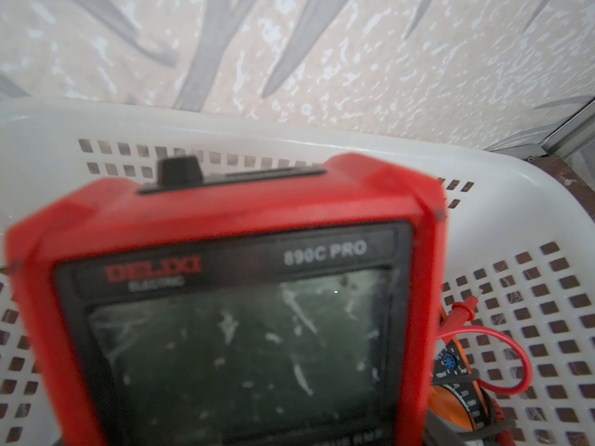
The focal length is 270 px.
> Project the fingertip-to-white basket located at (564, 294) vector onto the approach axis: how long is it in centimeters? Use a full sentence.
Looking down the gripper's axis, the fingertips are behind the white basket located at (564, 294) by 6.3 centimetres.
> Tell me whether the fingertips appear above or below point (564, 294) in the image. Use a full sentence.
In the image, the fingertips are below point (564, 294).
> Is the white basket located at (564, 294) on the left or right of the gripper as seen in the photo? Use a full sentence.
The white basket located at (564, 294) is positioned to the gripper's right.
